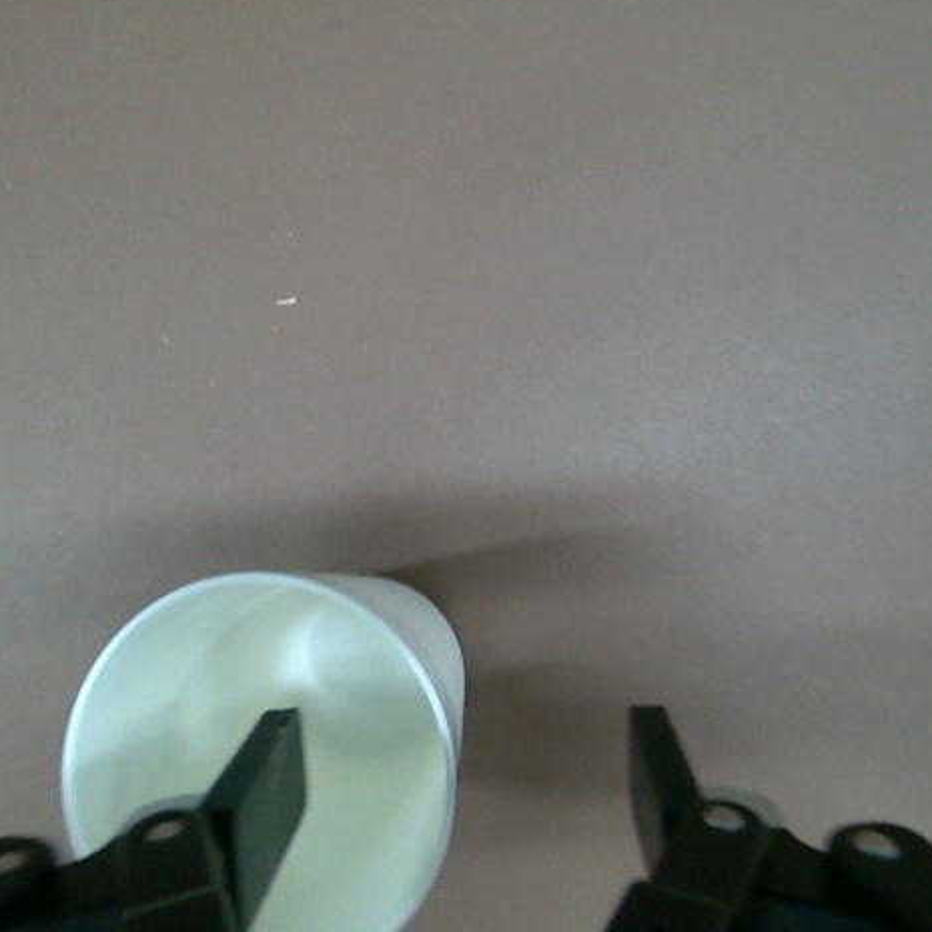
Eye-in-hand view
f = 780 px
1. Could you work out the full three-part move from my fingertips to the small off-white round handleless cup at x=361, y=752? A rough figure will do.
30 millimetres left, 26 millimetres down and 42 millimetres forward
